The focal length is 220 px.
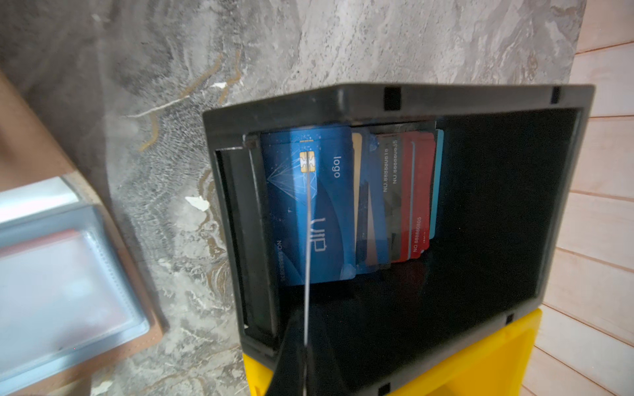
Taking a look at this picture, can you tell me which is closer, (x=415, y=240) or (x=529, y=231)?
(x=529, y=231)

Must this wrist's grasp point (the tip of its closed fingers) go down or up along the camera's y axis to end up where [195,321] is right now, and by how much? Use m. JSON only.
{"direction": "down", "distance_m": 0.026}

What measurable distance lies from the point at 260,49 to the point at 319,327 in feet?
0.431

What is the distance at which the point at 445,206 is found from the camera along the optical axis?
0.183 meters

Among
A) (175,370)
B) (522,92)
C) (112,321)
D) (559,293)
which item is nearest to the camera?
(522,92)

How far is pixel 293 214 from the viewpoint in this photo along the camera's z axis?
0.134m

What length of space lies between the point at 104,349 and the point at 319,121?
15.8cm

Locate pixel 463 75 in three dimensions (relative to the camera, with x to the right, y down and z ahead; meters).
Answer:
(0.132, -0.092, 0.180)

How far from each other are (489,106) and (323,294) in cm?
12.6

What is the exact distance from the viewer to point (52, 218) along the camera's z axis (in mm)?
99

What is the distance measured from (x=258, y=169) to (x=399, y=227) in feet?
0.383

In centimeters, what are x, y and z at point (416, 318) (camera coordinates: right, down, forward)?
(6.5, 6.6, 12.5)

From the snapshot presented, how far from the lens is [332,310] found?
0.135 metres

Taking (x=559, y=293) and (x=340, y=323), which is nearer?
(x=340, y=323)

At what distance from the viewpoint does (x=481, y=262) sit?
0.160m

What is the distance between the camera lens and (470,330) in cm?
11.5

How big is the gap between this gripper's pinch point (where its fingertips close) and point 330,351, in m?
0.028

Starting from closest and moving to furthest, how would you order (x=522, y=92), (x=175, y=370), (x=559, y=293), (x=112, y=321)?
1. (x=522, y=92)
2. (x=112, y=321)
3. (x=175, y=370)
4. (x=559, y=293)

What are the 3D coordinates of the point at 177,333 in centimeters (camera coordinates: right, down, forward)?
(-7.9, 8.2, 14.0)

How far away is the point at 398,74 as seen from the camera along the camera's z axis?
158mm

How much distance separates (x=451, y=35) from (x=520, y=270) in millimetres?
162

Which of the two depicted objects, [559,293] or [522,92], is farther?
[559,293]

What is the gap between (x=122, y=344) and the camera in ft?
0.408

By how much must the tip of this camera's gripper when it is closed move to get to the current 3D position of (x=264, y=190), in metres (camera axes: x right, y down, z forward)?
(-0.015, -0.052, 0.001)

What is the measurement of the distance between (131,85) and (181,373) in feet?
0.542

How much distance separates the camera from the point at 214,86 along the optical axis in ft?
0.390

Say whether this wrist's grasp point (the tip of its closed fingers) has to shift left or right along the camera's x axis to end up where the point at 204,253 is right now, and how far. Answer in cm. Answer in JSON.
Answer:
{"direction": "left", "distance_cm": 5.9}
